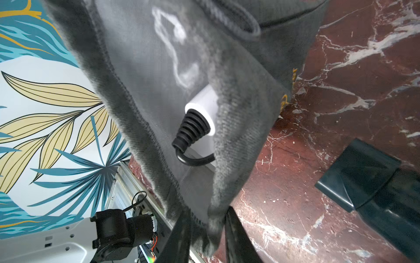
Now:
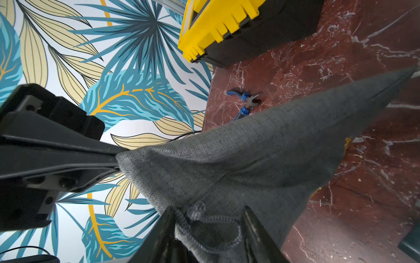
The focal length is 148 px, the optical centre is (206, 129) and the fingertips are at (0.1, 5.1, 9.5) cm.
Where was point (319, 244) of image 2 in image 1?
[256, 194]
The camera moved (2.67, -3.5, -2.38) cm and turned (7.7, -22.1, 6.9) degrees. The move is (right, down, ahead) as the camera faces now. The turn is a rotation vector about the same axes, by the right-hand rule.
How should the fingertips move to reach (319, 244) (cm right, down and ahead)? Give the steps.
In image 1: (256, 194)
Lens distortion: small
Corrected for the turn = (256, 194) rotated by (-7.7, 22.1, -6.9) degrees = (355, 229)
Disparity in x = 355 − 319 = 36 px
Pixels from centre = 355 − 206 = 149 px
Depth = (focal length × move right − pixels from centre × move ahead) ÷ disparity = (148 × 2.67 − 149 × (-2.38)) ÷ 36 = (395.16 − (-354.62)) ÷ 36 = 749.78 ÷ 36 = 20.8 cm
Right of the camera ≈ 16.0 cm
Down from the camera ≈ 15.2 cm
From the fingertips = (right, down, depth) − fingertips = (16.0, 15.2, 20.8) − (0.1, 5.1, 9.5) = (15.9, 10.1, 11.3) cm
Is that point where the fingertips would close? no
